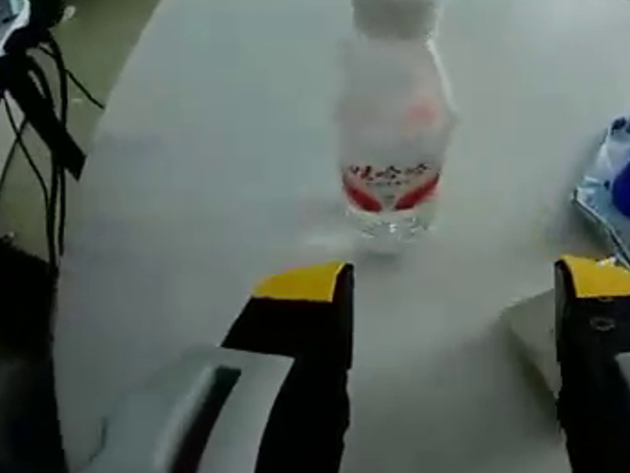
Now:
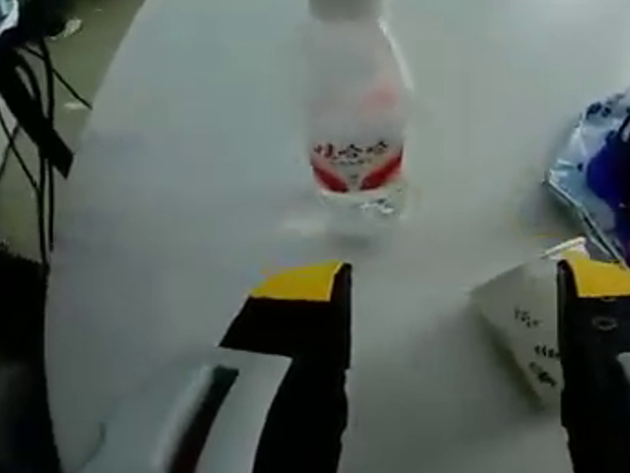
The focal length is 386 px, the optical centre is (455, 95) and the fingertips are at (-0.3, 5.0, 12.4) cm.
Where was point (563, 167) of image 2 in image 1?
[590, 184]
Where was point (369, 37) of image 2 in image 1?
[414, 54]
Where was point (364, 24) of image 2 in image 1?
[412, 42]
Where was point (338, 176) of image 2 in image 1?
[373, 196]
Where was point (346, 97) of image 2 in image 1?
[386, 111]
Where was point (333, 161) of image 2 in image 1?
[369, 182]
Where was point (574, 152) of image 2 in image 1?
[601, 169]
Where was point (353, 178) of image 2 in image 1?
[388, 198]
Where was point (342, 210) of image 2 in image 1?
[370, 227]
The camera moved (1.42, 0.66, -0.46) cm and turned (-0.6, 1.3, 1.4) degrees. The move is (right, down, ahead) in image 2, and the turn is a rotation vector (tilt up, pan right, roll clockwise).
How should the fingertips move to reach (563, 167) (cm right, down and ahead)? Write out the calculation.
Same point in image 1: (590, 184)
Lens distortion: too large to triangulate
Estimated depth: about 26.9 cm
Right of the camera: about 7.8 cm
Down from the camera: about 5.2 cm
From the fingertips = (right, down, depth) - fingertips = (7.8, 5.2, 26.9) - (-0.3, 5.0, 12.4) = (8.1, 0.2, 14.5) cm
Would the fingertips close on that exact spot? no
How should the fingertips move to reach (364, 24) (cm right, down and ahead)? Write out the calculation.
Same point in image 1: (412, 42)
Lens distortion: small
Without the rotation = (412, 42) rotated by (0.6, -1.3, -1.4) degrees = (402, 39)
Disparity in x = 402 - 364 = 38 px
Pixels from centre = 402 - 455 = -53 px
Depth = (focal length * move right - pixels from centre * move ahead) / disparity = (386 * 1.42 - (-53) * (-0.46)) / 38 = (548.12 - 24.38) / 38 = 523.74 / 38 = 13.8 cm
Right of the camera: about -3.4 cm
Down from the camera: about -2.6 cm
From the fingertips = (right, down, depth) - fingertips = (-3.4, -2.6, 13.8) - (-0.3, 5.0, 12.4) = (-3.1, -7.6, 1.4) cm
Would the fingertips close on that exact spot? no
